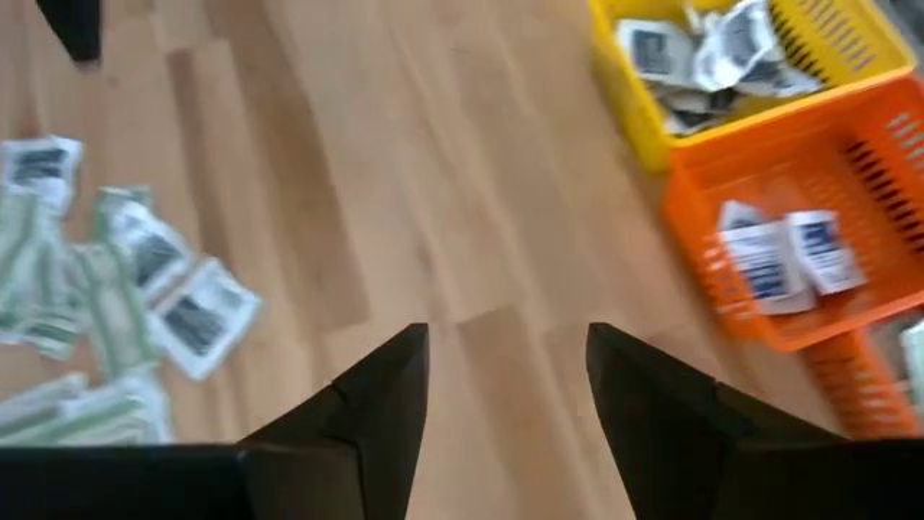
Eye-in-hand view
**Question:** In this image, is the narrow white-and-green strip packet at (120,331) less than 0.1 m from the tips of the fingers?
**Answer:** no

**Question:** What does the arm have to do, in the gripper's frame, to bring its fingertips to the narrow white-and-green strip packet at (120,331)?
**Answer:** 0.212 m left, 0.077 m down, 0.140 m forward

